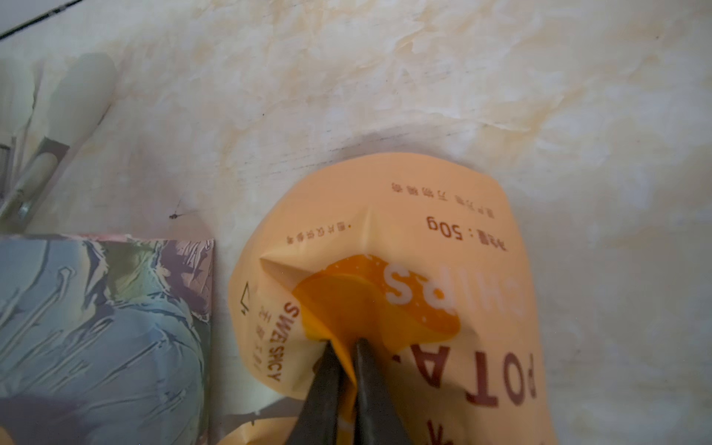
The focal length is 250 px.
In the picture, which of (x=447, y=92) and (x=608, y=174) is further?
(x=447, y=92)

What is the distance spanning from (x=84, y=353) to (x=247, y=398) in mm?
85

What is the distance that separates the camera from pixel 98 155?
24.5cm

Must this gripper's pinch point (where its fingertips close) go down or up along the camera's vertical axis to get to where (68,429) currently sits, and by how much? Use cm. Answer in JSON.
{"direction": "down", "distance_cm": 2.0}

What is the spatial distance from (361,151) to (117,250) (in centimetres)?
14.4

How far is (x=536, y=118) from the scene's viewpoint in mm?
140

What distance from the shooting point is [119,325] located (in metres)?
0.113

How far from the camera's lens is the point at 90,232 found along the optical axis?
0.731 feet

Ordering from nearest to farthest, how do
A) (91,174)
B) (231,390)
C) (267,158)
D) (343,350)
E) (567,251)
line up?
(343,350), (567,251), (231,390), (267,158), (91,174)

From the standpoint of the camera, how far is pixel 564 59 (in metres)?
0.143

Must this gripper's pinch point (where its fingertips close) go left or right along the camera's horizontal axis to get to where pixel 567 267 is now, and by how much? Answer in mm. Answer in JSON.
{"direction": "right", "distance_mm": 109}

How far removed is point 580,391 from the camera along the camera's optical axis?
11.0 centimetres

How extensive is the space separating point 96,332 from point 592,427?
214 mm

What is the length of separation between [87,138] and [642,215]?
0.430 m

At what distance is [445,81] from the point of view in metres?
0.160

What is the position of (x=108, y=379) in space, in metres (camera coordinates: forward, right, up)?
(0.101, -0.095, -0.064)

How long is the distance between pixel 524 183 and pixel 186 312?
0.198m

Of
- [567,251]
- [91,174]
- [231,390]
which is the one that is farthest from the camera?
[91,174]

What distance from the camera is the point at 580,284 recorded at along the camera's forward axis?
0.118 meters

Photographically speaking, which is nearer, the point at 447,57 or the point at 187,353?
the point at 187,353

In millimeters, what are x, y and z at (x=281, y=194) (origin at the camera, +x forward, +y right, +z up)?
(176, -45, 11)

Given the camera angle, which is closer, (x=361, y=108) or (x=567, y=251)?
(x=567, y=251)

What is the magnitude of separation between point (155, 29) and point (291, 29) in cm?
17.1

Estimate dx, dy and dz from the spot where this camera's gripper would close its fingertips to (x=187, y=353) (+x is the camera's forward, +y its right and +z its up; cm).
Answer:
(3.7, -8.2, -2.0)

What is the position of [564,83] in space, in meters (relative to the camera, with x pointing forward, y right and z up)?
(0.140, 0.123, 0.067)

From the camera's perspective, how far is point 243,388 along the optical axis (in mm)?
152

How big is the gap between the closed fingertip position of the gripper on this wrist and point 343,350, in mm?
20
